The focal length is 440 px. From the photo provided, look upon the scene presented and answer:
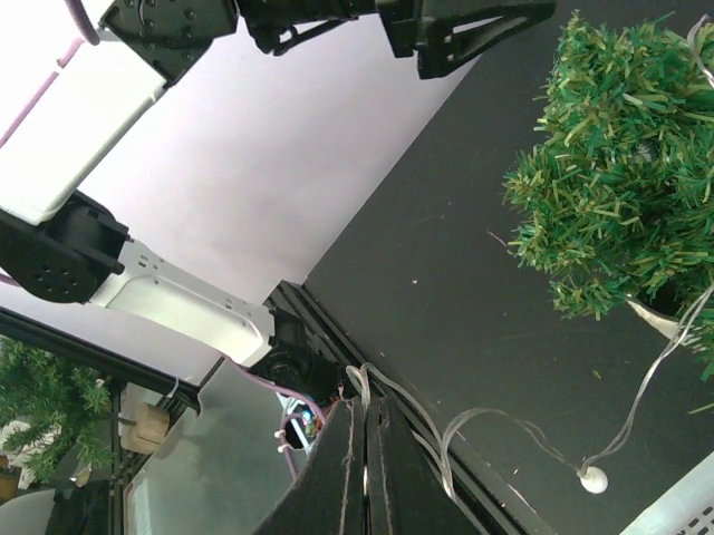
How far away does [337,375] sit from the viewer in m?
0.611

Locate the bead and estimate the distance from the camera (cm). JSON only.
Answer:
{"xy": [594, 480], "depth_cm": 35.6}

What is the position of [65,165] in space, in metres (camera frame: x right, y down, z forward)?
(-0.227, -0.082, 0.341)

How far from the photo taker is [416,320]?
599 mm

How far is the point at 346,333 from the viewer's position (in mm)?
683

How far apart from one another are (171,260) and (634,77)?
73.3 centimetres

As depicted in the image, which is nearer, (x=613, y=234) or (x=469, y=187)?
(x=613, y=234)

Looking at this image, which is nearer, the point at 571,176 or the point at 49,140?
the point at 571,176

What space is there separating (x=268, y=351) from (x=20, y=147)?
1.018 ft

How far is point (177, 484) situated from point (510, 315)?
0.657 m

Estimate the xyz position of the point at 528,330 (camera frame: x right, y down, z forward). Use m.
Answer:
(0.193, 0.068, 0.478)

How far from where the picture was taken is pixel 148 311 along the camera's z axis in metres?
0.450

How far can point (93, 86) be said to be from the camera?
309 mm

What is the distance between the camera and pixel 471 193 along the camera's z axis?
2.147 ft

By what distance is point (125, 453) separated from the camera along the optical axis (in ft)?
3.165

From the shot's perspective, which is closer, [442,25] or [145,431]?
[442,25]

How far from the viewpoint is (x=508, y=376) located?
18.41 inches

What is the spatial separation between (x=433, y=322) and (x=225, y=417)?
1.430ft
